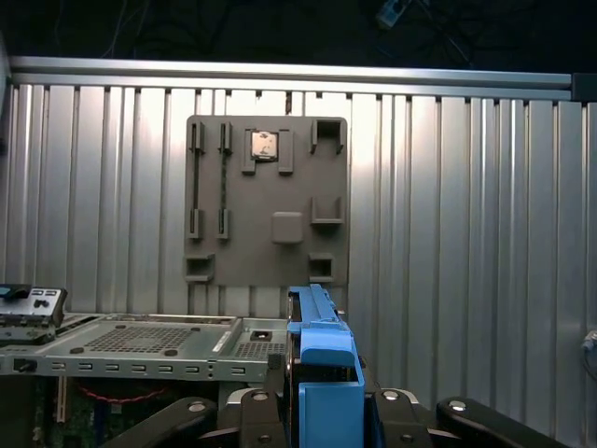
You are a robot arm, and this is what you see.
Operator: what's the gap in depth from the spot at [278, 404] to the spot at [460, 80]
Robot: I'd say 38.2 centimeters.
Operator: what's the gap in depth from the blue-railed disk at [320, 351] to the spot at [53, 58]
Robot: I'd say 36.4 centimeters.
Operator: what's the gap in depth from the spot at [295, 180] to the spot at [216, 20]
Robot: I'd say 83.6 centimeters.
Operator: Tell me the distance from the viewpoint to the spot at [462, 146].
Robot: It's about 48.8 centimeters away.
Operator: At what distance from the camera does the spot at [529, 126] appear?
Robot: I'd estimate 48.9 centimeters.
